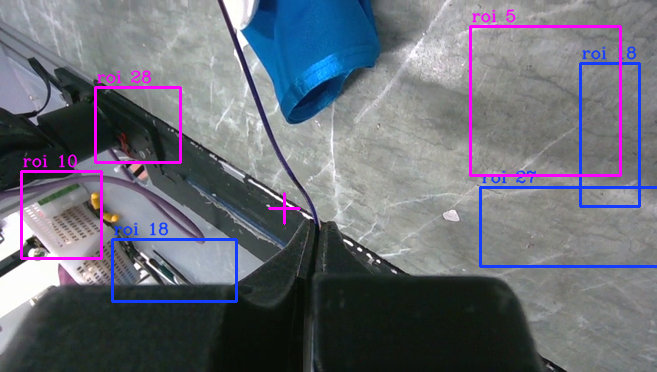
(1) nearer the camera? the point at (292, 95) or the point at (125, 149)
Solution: The point at (292, 95) is nearer the lens.
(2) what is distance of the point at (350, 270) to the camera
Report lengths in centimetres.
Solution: Maybe 8.6 centimeters.
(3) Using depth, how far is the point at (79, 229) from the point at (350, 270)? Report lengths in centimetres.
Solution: Around 82.1 centimeters.
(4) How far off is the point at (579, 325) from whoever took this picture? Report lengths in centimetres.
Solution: That's 19.1 centimeters.
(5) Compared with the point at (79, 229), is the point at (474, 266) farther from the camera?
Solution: no
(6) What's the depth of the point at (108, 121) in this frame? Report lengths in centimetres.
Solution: The point at (108, 121) sits about 39.4 centimeters away.
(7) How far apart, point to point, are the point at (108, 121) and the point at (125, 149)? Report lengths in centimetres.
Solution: The distance is about 4.6 centimeters.
